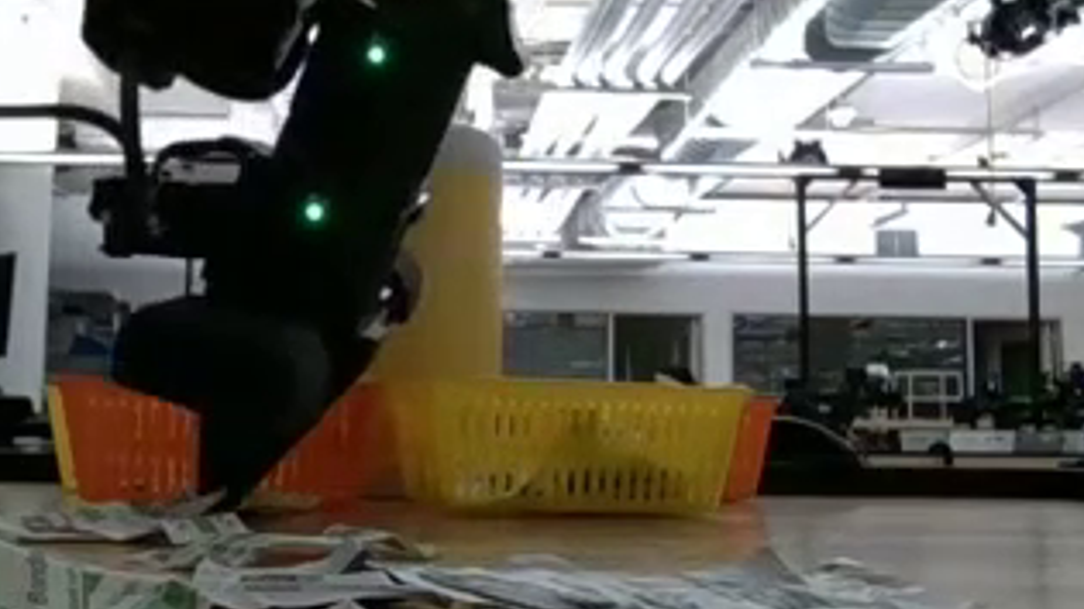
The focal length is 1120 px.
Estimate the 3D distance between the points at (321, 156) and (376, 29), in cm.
4.7
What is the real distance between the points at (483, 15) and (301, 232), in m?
0.10
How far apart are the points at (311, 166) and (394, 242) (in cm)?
4.3
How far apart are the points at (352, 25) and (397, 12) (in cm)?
1.6
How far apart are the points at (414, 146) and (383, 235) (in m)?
0.03
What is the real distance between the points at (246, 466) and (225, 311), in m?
0.08
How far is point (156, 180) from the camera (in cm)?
39.3
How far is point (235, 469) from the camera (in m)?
0.43
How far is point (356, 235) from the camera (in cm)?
39.7
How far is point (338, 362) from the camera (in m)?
0.46
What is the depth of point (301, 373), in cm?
35.8
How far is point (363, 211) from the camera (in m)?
0.39
